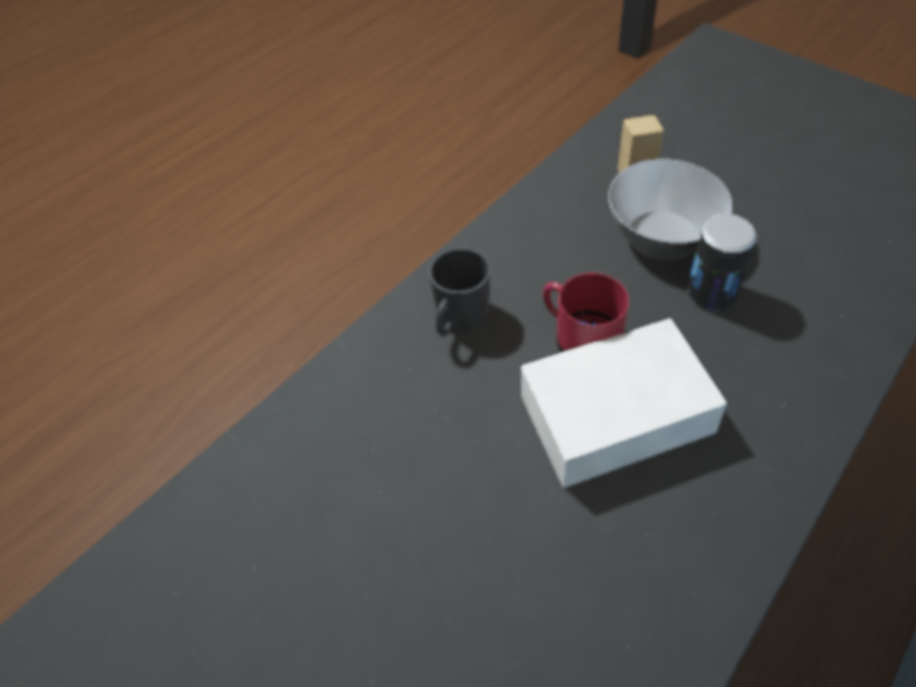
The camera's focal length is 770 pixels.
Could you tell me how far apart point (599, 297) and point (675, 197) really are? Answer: 25 cm.
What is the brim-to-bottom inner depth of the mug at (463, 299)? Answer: 8 cm.
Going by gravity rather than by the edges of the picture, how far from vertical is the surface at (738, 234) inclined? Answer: 90°.
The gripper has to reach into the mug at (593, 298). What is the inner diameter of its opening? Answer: 8 cm.
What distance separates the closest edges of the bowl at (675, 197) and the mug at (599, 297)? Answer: 10 cm.
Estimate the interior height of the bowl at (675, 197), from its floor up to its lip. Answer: 7 cm.
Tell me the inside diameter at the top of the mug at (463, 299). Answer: 7 cm.
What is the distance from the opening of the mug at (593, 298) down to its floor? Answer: 8 cm.
